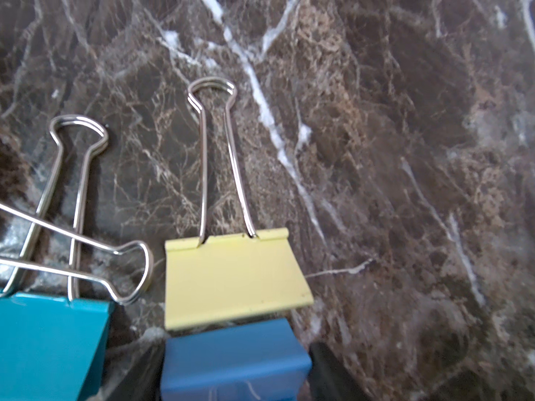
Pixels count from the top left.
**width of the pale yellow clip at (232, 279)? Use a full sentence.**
From the image, the width of the pale yellow clip at (232, 279) is estimated at 3.2 cm.

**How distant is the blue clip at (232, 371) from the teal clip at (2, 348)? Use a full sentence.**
distance from the teal clip at (2, 348) to the blue clip at (232, 371) is roughly 7.4 cm

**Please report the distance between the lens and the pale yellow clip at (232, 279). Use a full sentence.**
From where the picture was taken, the pale yellow clip at (232, 279) is about 9.1 cm away.

